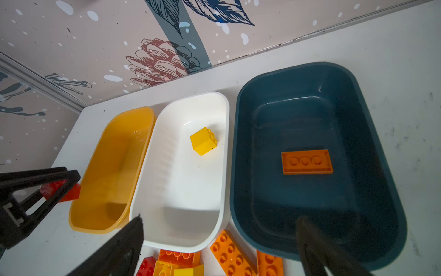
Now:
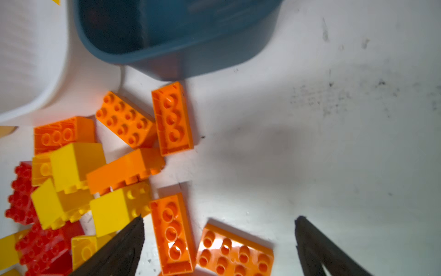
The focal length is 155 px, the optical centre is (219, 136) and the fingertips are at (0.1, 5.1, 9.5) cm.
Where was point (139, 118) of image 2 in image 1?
[245, 265]
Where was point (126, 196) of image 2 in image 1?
out of view
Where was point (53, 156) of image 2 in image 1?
[176, 271]
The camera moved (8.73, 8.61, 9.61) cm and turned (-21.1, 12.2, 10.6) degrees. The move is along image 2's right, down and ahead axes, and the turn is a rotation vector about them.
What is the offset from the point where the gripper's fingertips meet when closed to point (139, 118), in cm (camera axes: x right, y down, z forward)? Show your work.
Match in image 1: (245, 265)
Lens distortion: small
With the camera's turn undone = (245, 265) rotated by (21.1, -12.2, -10.6) degrees = (224, 184)
Disparity in x = 224 − 139 = 85 px
Pixels from centre = 224 − 219 = 5 px
Depth = (focal length × move right − pixels from centre × move ahead) ÷ disparity = (155 × 8.73 − 5 × 9.61) ÷ 85 = (1353.15 − 48.05) ÷ 85 = 1305.1 ÷ 85 = 15.4 cm
Right of the camera = (x − centre x) × depth ÷ focal length = (139 − 219) × 15.4 ÷ 155 = -7.9 cm
Down from the camera = (y − centre y) × depth ÷ focal length = (118 − 136) × 15.4 ÷ 155 = -1.8 cm
From the fingertips = (right, down, depth) − fingertips = (-7.9, -1.8, 15.4) − (0.1, 5.1, 9.5) = (-8.0, -6.9, 5.9) cm
Between the fingers? no
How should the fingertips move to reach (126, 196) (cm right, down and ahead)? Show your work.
Match in image 1: out of view, so can't triangulate
Estimated depth ≈ 14.0 cm
Right of the camera ≈ -8.4 cm
Down from the camera ≈ 5.1 cm
From the fingertips = (right, down, depth) − fingertips = (-8.4, 5.1, 14.0) − (0.1, 5.1, 9.5) = (-8.5, 0.0, 4.5) cm
Between the fingers? no
